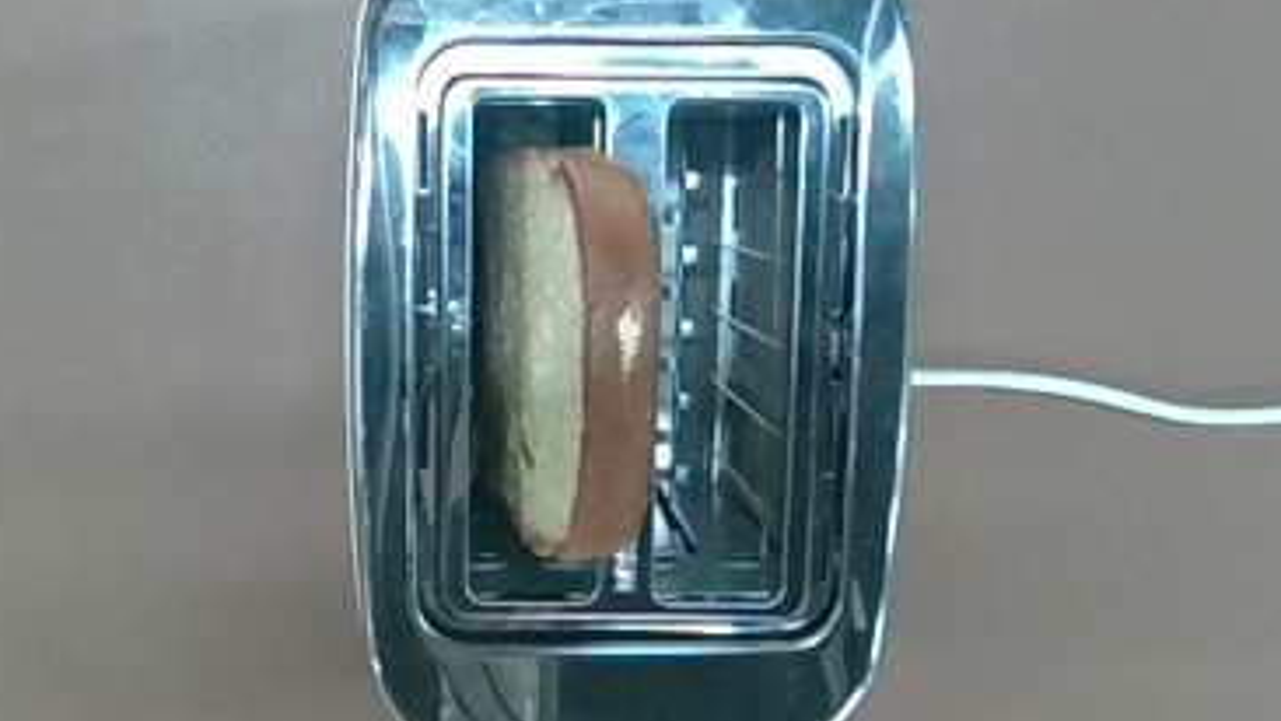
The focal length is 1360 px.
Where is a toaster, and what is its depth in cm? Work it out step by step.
Location: (635, 701)
Edges: (349, 319), (905, 345)
Apparent size = sqrt((905 - 349)^2 + (345 - 319)^2) = 557 px
Physical size: about 15.3 cm
Distance = focal length * physical size / apparent size = 1360 * 15.3 / 557 = 37.4 cm
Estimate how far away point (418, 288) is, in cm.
36.6
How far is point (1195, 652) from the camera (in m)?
0.573
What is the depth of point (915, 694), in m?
0.575
